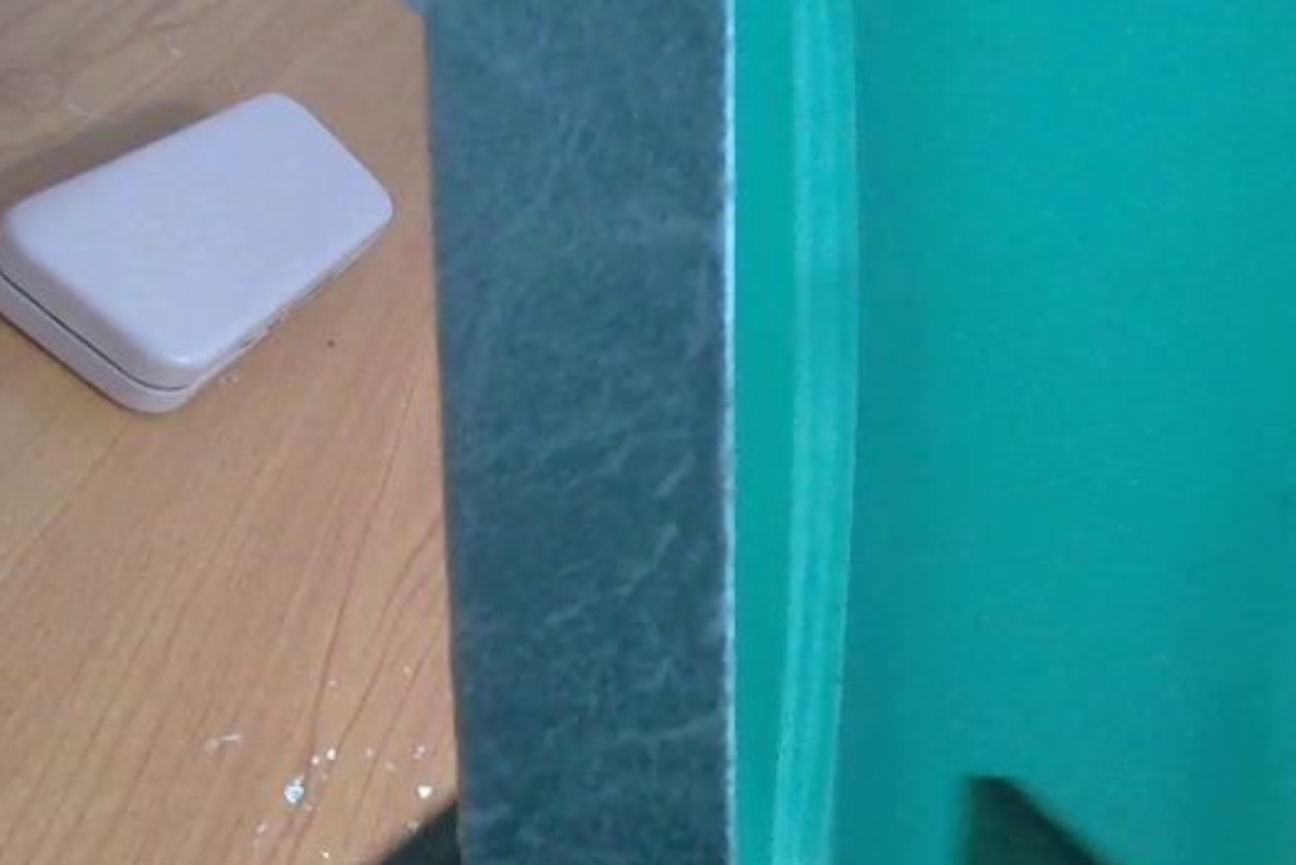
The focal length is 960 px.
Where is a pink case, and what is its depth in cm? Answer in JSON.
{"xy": [150, 265], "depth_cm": 30.7}
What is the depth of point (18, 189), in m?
0.324
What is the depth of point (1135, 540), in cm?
11.6
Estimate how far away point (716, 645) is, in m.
0.062
